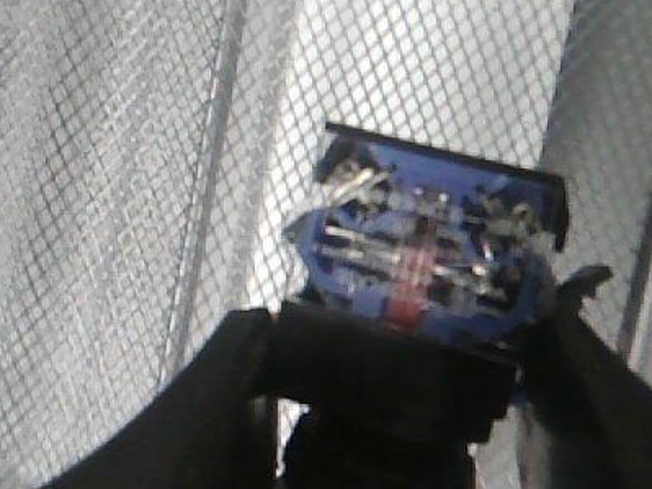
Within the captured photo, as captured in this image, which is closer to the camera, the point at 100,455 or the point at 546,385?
the point at 100,455

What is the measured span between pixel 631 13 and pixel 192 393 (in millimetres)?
178

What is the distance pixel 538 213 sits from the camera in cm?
10.4

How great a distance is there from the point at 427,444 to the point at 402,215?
0.029m

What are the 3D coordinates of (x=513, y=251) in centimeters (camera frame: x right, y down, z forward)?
(2.4, 0.1, 10.3)

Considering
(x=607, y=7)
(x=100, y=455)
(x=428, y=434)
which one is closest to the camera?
(x=100, y=455)

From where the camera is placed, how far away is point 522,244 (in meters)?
0.103

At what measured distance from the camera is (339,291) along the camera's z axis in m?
0.105

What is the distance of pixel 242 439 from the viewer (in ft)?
0.319

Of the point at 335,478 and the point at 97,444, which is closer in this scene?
the point at 335,478

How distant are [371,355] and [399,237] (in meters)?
0.015

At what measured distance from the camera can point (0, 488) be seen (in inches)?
9.68

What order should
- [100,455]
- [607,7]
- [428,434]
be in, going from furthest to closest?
[607,7], [428,434], [100,455]

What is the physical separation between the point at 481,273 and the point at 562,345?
0.013 meters

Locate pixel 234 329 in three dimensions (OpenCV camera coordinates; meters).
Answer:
(-0.012, 0.011, 0.109)

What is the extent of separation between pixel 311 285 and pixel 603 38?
149 millimetres

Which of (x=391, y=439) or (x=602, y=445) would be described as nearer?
(x=602, y=445)

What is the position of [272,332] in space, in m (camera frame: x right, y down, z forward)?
(-0.007, 0.012, 0.111)

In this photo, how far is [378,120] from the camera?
22.0 centimetres

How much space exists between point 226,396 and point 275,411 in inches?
0.90

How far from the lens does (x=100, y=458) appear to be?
0.263ft

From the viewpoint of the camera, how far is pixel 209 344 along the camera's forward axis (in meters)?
0.105

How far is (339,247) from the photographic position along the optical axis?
105mm
